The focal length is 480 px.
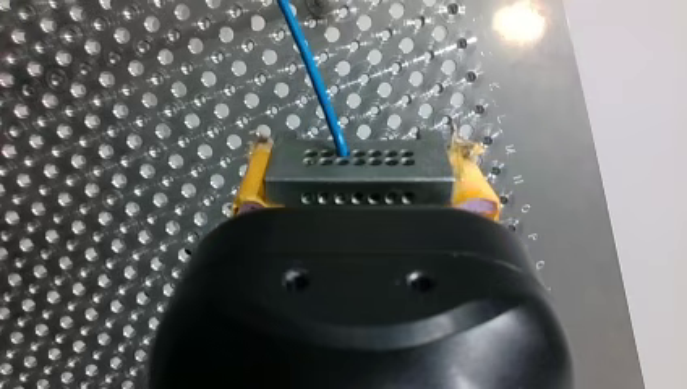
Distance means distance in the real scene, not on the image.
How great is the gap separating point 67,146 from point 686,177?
39.6cm

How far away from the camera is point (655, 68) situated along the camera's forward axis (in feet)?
0.96

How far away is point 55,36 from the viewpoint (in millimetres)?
296

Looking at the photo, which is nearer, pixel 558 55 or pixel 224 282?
pixel 224 282

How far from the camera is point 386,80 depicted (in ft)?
0.97

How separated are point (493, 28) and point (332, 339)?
0.27m

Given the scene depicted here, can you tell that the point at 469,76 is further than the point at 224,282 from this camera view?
Yes

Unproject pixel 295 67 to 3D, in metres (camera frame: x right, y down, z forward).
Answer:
(-0.029, -0.081, 0.297)

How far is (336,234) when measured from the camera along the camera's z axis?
0.09 metres

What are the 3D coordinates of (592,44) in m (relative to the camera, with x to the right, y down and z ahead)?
(0.149, -0.092, 0.291)

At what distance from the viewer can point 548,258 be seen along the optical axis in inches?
12.64

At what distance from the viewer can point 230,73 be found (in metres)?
0.30

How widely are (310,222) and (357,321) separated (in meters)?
0.03

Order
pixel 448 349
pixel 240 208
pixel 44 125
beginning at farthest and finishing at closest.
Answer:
pixel 44 125, pixel 240 208, pixel 448 349

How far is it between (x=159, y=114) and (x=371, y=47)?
138 millimetres

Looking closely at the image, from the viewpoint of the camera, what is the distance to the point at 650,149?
305 mm

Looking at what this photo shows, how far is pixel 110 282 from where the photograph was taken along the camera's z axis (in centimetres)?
33.6

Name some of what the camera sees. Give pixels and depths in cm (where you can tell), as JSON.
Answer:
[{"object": "perforated table", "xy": [122, 162], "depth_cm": 31.5}, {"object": "grey connector", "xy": [357, 158], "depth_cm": 12.4}, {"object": "blue cable", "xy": [316, 75]}]
